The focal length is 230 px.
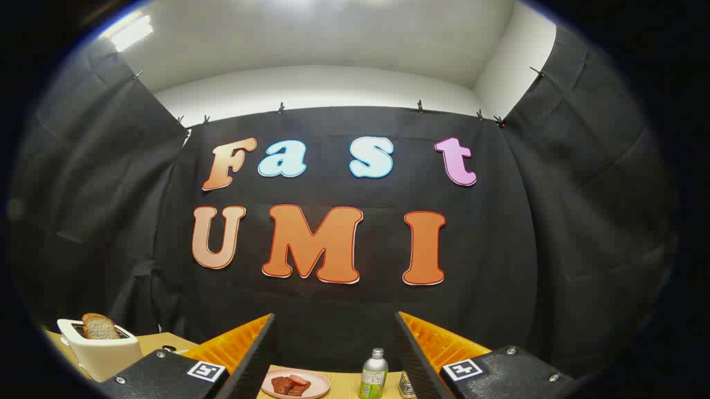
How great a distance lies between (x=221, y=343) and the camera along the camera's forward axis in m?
0.080

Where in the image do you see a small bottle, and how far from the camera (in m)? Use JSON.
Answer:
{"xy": [374, 375], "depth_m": 0.340}

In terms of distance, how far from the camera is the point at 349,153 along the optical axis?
1021 mm

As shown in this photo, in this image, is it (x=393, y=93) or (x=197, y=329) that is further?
(x=393, y=93)

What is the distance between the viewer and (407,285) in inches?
28.18

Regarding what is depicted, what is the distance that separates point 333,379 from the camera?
0.453 metres

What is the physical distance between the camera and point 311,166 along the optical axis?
99.1cm

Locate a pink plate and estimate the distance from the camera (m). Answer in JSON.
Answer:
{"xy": [318, 385], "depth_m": 0.396}

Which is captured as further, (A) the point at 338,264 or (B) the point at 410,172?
(B) the point at 410,172

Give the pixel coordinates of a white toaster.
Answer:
(97, 356)

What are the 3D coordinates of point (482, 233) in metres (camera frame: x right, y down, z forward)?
(0.518, 0.140, 0.804)

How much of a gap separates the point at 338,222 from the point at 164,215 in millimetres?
975

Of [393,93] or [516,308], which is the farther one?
[393,93]

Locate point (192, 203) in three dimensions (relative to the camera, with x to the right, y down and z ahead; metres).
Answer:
(-0.846, 0.000, 0.969)

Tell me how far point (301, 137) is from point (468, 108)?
5.336 feet

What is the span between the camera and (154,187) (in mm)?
925

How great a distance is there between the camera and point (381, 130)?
1118 mm

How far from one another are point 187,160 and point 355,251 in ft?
3.957

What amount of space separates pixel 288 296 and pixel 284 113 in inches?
45.15

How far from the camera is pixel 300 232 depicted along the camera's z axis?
82.7 cm
